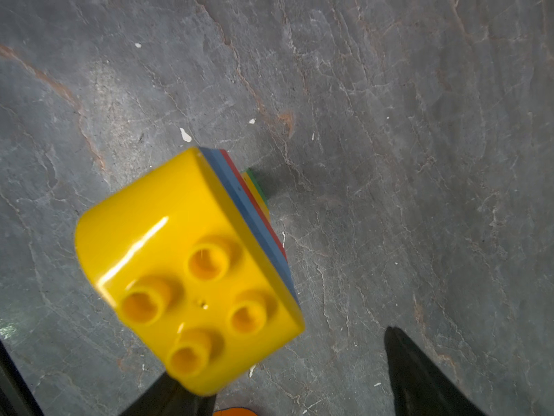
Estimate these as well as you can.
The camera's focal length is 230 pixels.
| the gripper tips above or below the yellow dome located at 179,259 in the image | below |
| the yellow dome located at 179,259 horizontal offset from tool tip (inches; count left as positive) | 1.2 |
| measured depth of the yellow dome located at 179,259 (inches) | 2.2 |
